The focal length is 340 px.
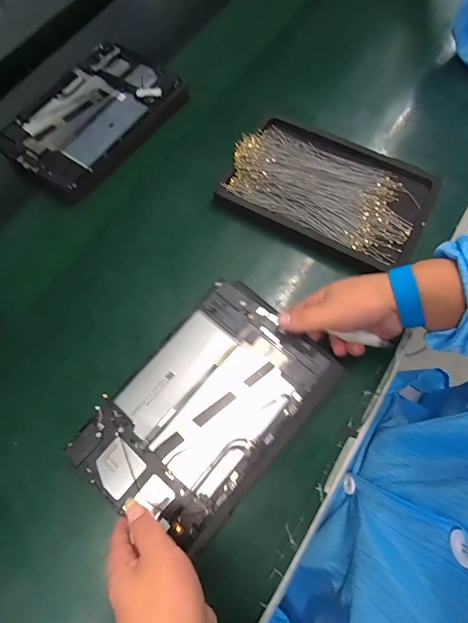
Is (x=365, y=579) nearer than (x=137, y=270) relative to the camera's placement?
Yes

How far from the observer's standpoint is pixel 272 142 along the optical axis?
1.474 feet

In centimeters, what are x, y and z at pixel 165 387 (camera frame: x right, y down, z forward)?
(-7.1, 7.8, 35.2)

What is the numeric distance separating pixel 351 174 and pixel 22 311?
0.43 m

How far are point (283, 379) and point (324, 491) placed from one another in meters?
0.12

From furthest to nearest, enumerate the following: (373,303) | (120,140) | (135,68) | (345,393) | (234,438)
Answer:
(135,68), (120,140), (345,393), (234,438), (373,303)

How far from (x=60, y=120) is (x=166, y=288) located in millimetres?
302

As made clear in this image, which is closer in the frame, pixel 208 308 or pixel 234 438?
pixel 234 438

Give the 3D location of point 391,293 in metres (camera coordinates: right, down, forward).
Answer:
(0.134, -0.015, 0.290)

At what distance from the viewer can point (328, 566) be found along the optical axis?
0.33m

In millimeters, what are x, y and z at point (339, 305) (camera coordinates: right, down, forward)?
(95, -5, 309)

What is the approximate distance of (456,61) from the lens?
519 mm

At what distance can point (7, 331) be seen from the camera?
386 millimetres

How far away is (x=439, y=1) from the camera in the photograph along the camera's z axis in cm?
67.8

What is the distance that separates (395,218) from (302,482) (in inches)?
12.52

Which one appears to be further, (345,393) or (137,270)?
(137,270)

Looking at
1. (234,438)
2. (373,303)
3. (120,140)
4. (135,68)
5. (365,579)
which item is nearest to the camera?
(365,579)

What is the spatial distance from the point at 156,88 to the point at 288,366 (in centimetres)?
43.0

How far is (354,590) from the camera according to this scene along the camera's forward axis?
237mm

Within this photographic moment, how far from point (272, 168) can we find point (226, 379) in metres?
0.27

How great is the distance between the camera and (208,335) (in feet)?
1.20

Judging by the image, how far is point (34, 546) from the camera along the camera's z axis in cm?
32.3

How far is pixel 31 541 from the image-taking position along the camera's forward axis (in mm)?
325
